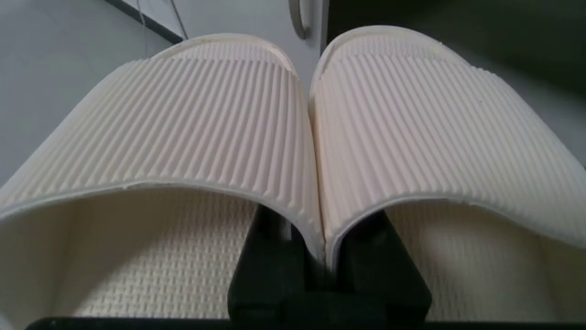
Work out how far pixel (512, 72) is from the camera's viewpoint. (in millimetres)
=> 477 millimetres
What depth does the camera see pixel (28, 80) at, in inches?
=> 55.9 inches
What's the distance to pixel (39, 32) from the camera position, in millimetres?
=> 1552 millimetres
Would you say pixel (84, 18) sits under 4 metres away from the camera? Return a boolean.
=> true
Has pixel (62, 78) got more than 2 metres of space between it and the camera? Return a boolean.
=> false
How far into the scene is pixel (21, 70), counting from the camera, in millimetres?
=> 1442 millimetres
